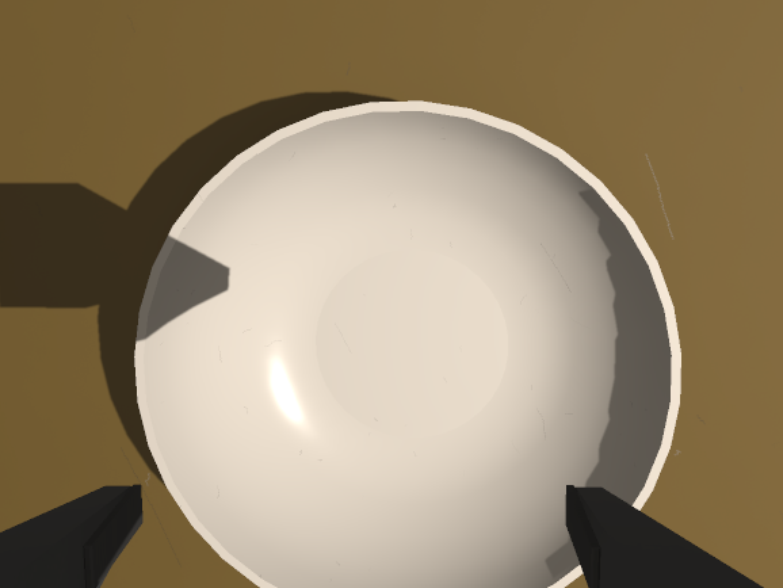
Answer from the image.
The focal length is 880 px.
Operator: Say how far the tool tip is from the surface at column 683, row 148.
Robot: 0.214 m.
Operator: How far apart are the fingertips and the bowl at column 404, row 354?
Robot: 0.181 m.
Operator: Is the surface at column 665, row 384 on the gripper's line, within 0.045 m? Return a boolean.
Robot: False
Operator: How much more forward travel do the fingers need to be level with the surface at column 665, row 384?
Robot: 0.134 m.
